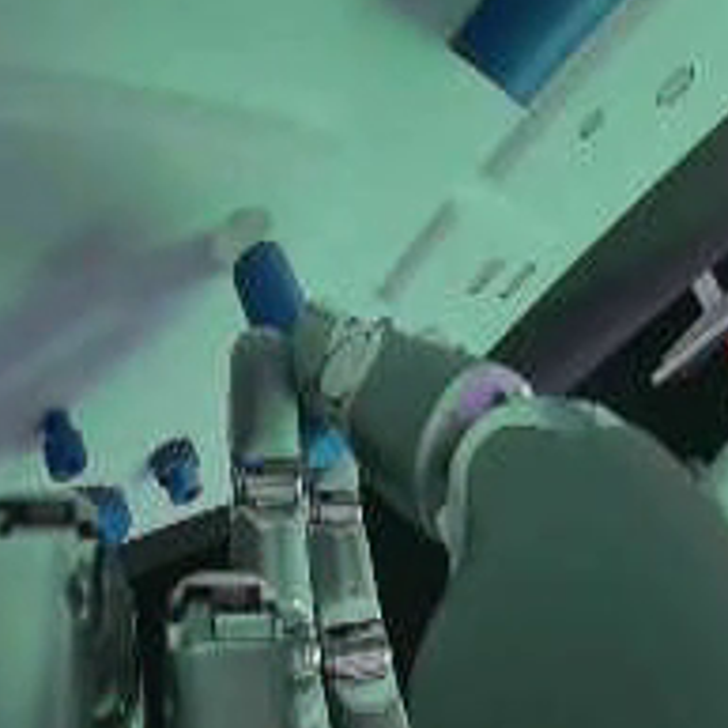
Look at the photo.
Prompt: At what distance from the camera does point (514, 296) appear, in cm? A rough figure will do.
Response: 31 cm.

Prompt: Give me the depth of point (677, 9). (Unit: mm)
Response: 160 mm.

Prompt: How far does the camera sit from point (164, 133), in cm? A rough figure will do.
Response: 12 cm.

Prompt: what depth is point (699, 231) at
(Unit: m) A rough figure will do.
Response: 0.43 m.

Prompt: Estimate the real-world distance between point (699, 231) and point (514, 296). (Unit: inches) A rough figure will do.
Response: 10 in.

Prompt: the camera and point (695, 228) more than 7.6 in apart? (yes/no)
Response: Yes.

